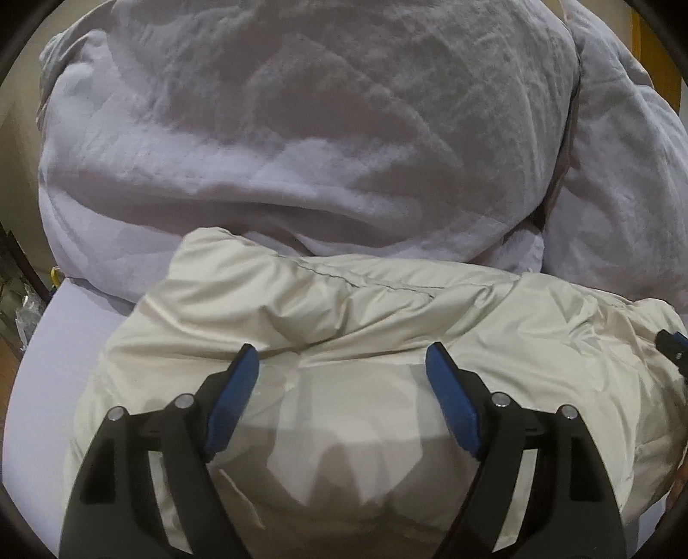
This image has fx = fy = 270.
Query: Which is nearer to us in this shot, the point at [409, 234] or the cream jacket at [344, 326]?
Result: the cream jacket at [344, 326]
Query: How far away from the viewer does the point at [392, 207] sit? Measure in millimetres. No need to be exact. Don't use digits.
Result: one hundred sixty millimetres
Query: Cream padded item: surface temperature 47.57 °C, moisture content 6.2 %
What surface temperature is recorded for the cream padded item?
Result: 47.57 °C
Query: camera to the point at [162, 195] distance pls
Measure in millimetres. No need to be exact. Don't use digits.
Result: one hundred forty-six millimetres
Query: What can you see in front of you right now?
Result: A shiny cream padded item, possibly a jacket, lies in front of a large bundle covered in pale lilac fabric, with black gripper fingers with blue pads reaching in from below.
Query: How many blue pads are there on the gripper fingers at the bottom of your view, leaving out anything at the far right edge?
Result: There are two blue pads.
